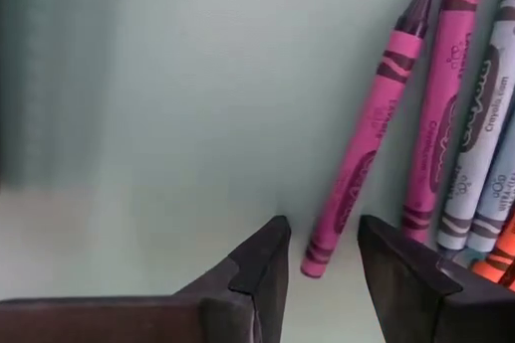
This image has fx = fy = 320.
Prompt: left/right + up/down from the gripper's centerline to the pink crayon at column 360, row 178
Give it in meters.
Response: right by 0.009, up by 0.023

